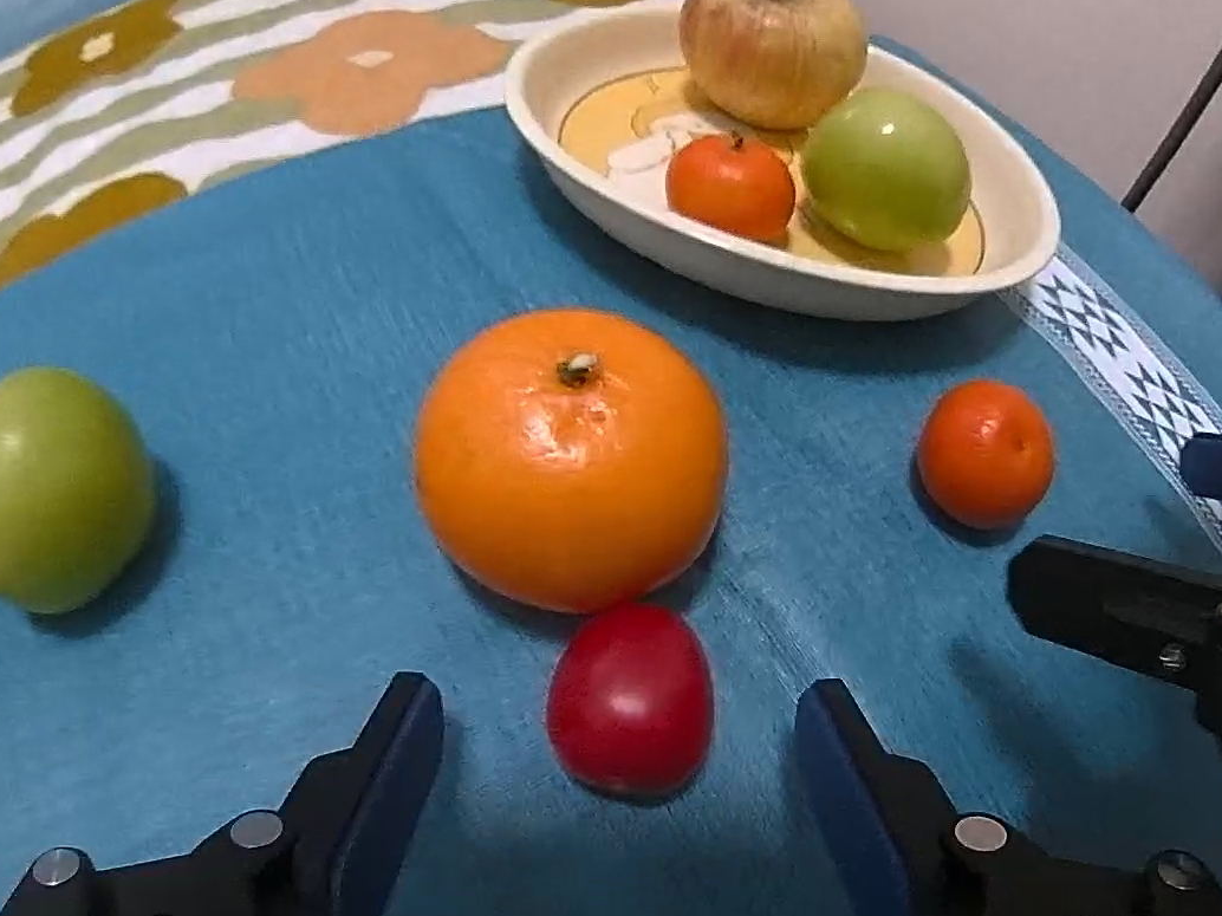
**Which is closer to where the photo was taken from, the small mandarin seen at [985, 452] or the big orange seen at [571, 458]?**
big orange

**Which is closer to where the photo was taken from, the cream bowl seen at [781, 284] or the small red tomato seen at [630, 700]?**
small red tomato

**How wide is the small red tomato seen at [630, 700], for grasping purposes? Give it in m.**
0.029

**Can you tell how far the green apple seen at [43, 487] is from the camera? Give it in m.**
0.109

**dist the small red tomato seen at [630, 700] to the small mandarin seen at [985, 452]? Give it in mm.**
100

